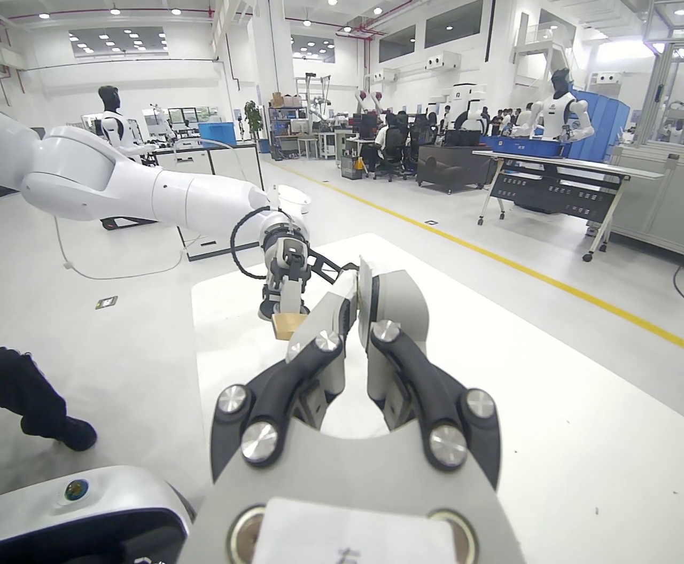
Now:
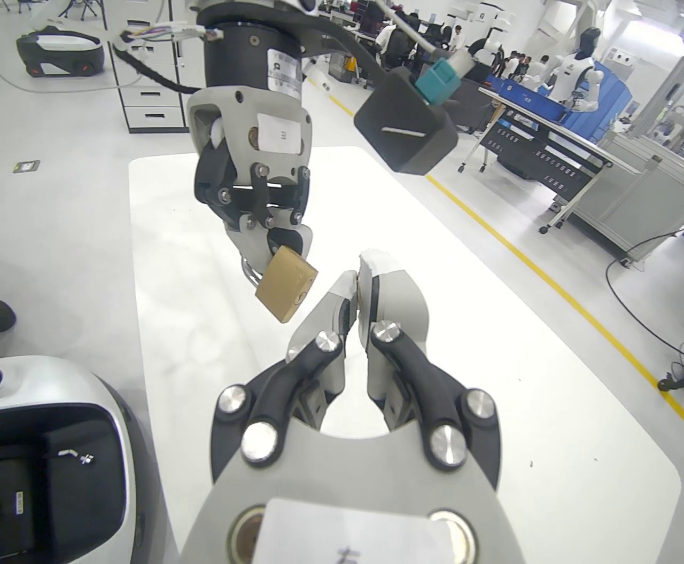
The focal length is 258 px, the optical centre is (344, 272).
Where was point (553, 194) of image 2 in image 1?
[584, 220]
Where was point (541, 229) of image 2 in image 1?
[584, 258]
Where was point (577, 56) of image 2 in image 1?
[555, 96]
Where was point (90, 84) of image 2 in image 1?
[154, 228]
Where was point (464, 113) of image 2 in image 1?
[468, 174]
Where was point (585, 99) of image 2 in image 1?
[578, 128]
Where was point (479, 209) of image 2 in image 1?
[511, 254]
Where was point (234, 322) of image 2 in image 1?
hidden
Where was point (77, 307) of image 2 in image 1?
[149, 419]
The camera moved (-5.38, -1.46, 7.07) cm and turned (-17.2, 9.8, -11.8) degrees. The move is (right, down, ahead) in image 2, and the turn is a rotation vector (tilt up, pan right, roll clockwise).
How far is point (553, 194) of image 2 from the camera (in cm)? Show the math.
Match in image 1: (584, 220)
Lens distortion: too large to triangulate
Estimated depth ≈ 302.0 cm
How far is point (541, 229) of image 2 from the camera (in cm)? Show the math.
Match in image 1: (584, 258)
Lens distortion: too large to triangulate
Estimated depth ≈ 221.4 cm
